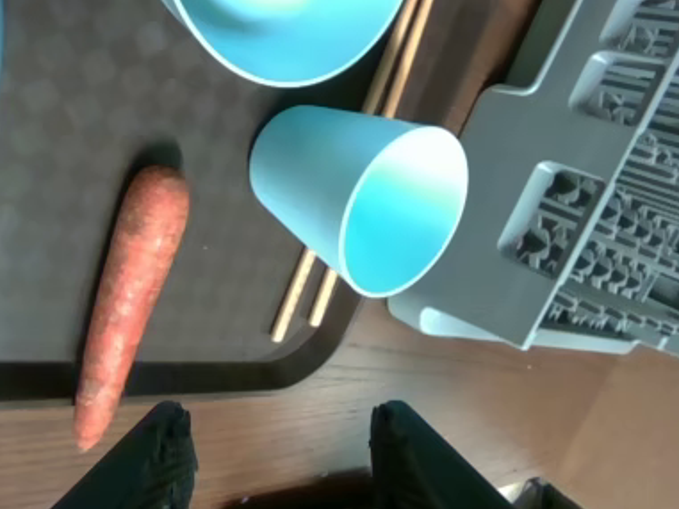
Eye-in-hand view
What's the depth to the surface at (x=638, y=424)?
Answer: 0.841 m
What's the range from the camera to the surface at (x=425, y=161)?
Answer: 0.267 m
how far between the surface at (x=188, y=139) and the surface at (x=425, y=161)
Answer: 0.108 m
The surface at (x=446, y=207) is how far from the camera?
Answer: 0.276 m
Calculate the distance from the surface at (x=446, y=207) to the surface at (x=305, y=346).
Answer: 0.147 m
Is the surface at (x=188, y=139) nearer to the camera than the surface at (x=305, y=346), or the other way round?
Answer: The surface at (x=188, y=139)
